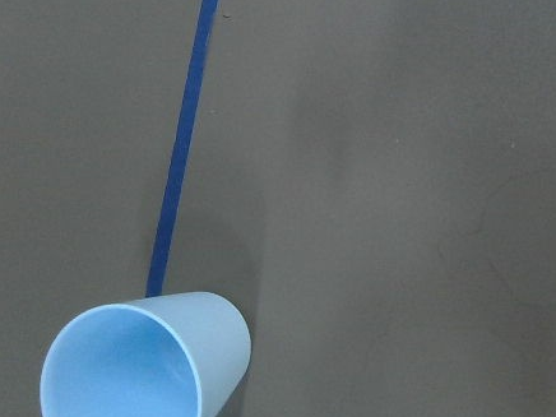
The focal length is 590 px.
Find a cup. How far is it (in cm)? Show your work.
Location: (137, 373)
Endpoints: (43, 367), (246, 367)
Apparent size = 246 - 43 = 203 px
Real size ≈ 9.6 cm
Depth = focal length × real size / apparent size = 590 × 9.6 / 203 = 27.9 cm
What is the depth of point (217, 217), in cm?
33.3
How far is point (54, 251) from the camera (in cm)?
35.3
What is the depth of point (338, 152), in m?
0.320
